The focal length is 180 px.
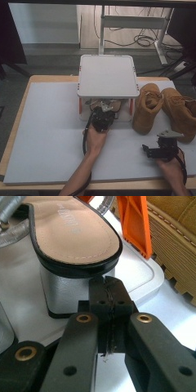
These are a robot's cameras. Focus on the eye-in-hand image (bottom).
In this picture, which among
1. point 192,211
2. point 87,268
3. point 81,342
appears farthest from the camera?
point 192,211

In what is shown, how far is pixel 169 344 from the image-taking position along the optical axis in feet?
0.20

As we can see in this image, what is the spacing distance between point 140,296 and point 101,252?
7.2 cm

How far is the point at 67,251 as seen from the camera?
8.8 cm

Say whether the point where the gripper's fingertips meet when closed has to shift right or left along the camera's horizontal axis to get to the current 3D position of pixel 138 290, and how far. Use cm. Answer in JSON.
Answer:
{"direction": "right", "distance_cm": 2.8}

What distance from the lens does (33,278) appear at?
0.485ft

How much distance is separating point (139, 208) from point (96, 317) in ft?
0.41

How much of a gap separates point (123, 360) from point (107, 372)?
0.01 metres

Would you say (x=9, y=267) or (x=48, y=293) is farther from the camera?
(x=9, y=267)

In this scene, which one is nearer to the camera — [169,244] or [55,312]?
[55,312]

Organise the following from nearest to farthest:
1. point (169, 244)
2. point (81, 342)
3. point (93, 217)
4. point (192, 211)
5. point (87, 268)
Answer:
point (81, 342) → point (87, 268) → point (93, 217) → point (192, 211) → point (169, 244)

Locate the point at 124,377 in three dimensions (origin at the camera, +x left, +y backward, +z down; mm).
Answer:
(-18, -122, 57)

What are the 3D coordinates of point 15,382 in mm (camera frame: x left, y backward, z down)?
(23, -48, 24)

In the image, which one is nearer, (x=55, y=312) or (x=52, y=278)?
(x=52, y=278)

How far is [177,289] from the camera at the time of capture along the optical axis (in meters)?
0.17

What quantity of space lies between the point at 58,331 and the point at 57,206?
8.5 centimetres

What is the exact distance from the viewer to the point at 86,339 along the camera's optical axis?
0.06 metres

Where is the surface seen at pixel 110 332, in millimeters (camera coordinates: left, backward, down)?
(-6, -83, 18)

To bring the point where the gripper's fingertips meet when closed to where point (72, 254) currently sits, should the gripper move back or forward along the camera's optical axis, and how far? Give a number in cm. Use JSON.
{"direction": "back", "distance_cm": 2.5}

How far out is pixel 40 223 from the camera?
0.10 metres

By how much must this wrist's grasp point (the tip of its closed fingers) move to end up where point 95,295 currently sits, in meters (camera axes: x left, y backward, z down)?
(0.008, 0.028, -0.001)

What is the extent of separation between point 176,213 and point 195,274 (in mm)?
55

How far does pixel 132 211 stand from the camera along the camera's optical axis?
0.17m

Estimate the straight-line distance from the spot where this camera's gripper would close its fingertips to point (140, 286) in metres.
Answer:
0.05

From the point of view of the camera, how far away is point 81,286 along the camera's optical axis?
9.5 cm

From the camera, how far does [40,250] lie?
0.278ft

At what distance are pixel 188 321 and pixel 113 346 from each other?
10.2 cm
